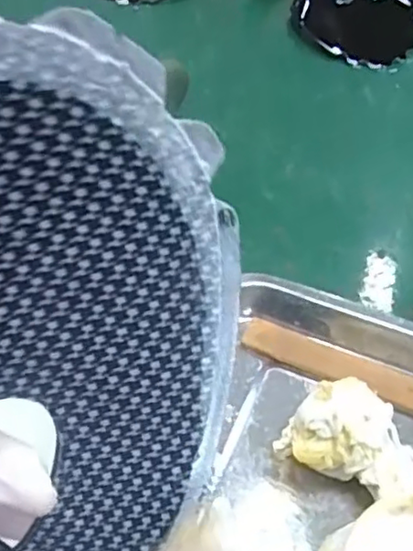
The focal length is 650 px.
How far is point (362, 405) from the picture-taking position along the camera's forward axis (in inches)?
13.18

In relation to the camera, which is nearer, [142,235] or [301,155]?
[142,235]

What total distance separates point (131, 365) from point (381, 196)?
44.6 cm

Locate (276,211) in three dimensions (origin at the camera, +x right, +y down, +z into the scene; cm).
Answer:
(5.9, -5.4, 55.0)

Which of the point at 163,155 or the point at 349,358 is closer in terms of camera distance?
the point at 163,155

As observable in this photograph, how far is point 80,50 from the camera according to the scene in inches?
5.20

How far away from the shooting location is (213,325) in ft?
0.579

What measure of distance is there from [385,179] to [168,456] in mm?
456

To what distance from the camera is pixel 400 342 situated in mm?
390

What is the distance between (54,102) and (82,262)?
1.52 inches

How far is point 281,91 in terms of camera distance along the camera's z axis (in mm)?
648

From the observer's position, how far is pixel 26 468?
17.9 centimetres

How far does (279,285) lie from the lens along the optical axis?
409 mm

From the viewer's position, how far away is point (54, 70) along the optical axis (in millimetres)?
132

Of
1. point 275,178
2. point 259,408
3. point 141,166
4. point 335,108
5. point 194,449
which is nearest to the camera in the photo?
point 141,166

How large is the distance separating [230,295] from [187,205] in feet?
0.098

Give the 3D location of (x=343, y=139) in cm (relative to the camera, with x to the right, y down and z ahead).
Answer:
(12.9, -12.8, 61.9)

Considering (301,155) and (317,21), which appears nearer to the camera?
(301,155)

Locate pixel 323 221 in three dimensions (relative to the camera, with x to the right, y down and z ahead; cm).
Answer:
(9.9, -4.5, 54.9)

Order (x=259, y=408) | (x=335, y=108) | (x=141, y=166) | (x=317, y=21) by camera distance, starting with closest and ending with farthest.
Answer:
(x=141, y=166) → (x=259, y=408) → (x=335, y=108) → (x=317, y=21)

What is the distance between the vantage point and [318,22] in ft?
2.434

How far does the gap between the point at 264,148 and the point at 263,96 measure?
7.3 centimetres

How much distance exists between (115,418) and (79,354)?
0.024 meters
